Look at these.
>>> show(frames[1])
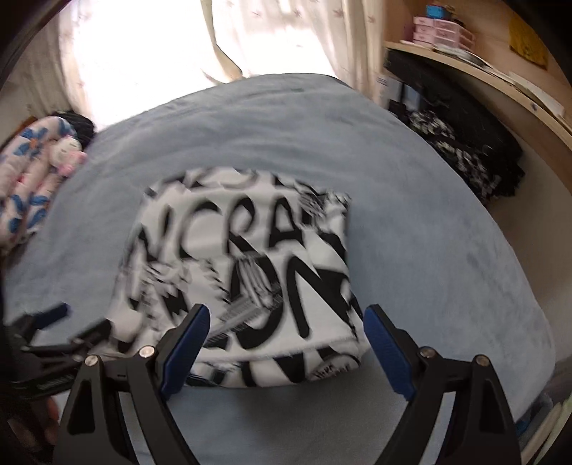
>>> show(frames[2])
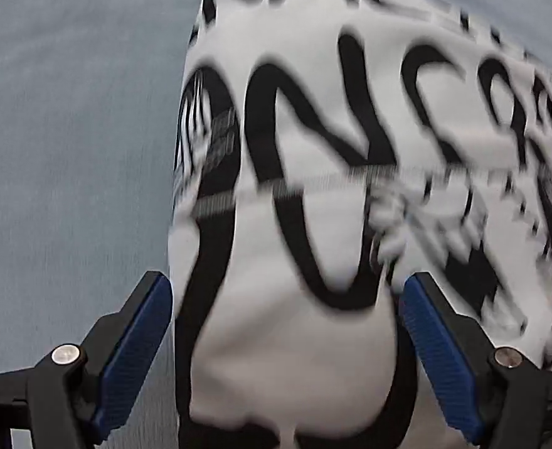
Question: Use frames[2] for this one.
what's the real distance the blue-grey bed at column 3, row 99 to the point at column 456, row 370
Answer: 13.8 inches

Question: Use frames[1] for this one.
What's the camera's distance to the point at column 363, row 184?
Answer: 14.2 inches

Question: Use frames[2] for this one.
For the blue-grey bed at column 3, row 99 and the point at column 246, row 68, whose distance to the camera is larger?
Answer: The blue-grey bed at column 3, row 99

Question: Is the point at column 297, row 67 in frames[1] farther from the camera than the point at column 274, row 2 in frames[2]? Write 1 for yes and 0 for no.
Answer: 1

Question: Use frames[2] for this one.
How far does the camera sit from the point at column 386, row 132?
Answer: 6.6 inches

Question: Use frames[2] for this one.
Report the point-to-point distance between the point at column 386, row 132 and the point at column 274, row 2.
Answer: 4.1 inches

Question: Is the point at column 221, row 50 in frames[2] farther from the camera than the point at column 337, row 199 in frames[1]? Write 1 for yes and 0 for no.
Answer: 0

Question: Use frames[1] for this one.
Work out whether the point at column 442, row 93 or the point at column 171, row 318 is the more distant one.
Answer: The point at column 442, row 93

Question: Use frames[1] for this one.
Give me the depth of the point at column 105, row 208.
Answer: 16.2 inches

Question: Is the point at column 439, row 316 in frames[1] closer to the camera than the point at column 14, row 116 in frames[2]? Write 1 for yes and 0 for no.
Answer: 1

